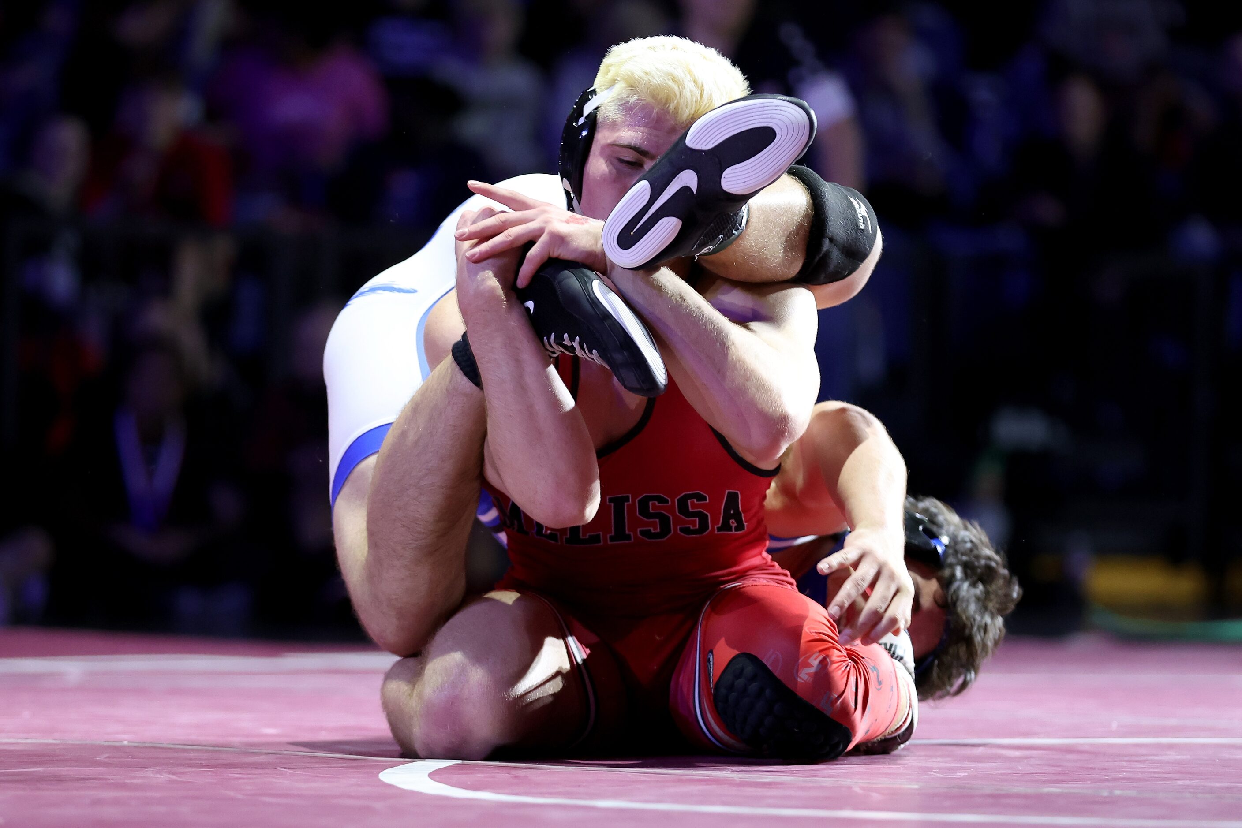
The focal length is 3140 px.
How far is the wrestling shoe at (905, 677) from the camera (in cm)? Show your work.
Edges: (906, 630), (878, 754)
Actual size across the line of sight ≈ 18.5 cm
Size in pixels = √((906 - 878)² + (754 - 630)²) = 127 px
Depth = focal length · actual size / size in pixels = 3140 · 18.5 / 127 = 457.4 cm
